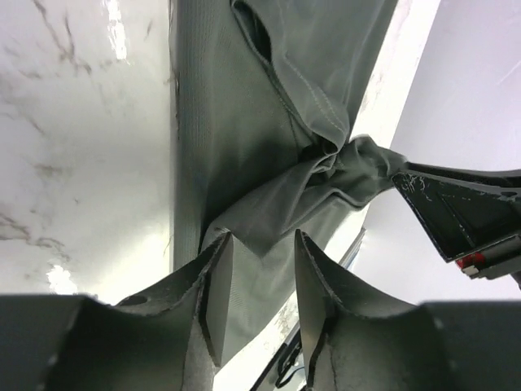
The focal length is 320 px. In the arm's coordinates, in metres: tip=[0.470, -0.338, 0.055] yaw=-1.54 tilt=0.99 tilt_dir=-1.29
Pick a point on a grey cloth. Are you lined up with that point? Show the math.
Grey cloth: at (273, 79)
Where the gripper would land, going straight down: (207, 210)
Error right in the picture ≈ 0.057 m
Error up in the picture ≈ 0.051 m
Picture right, in the arm's axes = (cos(yaw), sin(yaw)) = (cos(-1.54), sin(-1.54)) = (0.031, -1.000)
Picture up, in the arm's axes = (-sin(yaw), cos(yaw)) = (1.000, 0.031)
Move = error right × picture right + error up × picture up = 0.057 × (0.031, -1.000) + 0.051 × (1.000, 0.031) = (0.053, -0.055) m
Goal = tip + move = (0.470, -0.338) + (0.053, -0.055) = (0.523, -0.393) m
Length of the move = √(0.053² + (-0.055)²) = 0.076 m
Lined up (within 0.02 m)? 0.076 ≥ 0.02, so no
